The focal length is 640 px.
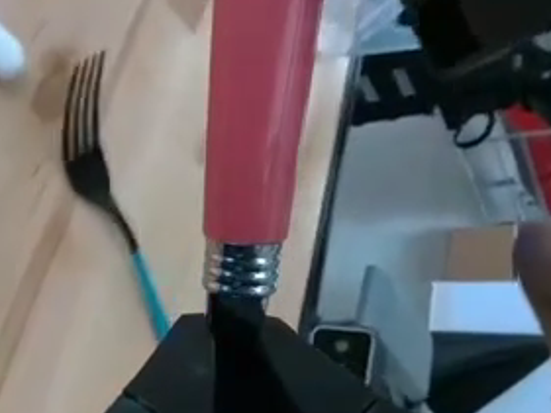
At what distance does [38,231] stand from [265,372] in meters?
0.193

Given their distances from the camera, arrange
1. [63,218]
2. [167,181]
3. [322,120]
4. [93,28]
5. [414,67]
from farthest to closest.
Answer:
[414,67] → [322,120] → [167,181] → [93,28] → [63,218]

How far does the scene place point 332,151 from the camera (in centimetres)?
52.7

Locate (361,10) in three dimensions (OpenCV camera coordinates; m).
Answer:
(0.066, -0.157, 0.535)

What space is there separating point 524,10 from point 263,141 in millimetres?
78

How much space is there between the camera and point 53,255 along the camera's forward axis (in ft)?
0.848

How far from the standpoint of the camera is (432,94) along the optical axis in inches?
32.06

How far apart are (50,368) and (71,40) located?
146 mm

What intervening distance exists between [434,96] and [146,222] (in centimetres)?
58.1

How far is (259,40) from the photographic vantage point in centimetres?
8.9

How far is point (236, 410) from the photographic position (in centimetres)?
9.3

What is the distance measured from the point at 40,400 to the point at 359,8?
0.409m

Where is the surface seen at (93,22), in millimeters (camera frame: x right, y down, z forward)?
(-86, -87, 293)

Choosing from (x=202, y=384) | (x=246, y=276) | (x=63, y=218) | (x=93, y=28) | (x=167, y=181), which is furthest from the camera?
(x=167, y=181)

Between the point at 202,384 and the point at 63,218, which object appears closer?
the point at 202,384

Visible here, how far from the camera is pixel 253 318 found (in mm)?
99

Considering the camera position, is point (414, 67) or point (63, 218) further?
point (414, 67)

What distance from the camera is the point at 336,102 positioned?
53.8 centimetres

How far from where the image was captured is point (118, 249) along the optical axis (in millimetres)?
294

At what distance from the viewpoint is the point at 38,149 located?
256 millimetres

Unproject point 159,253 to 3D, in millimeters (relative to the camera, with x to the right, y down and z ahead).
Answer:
(-60, 24, 321)
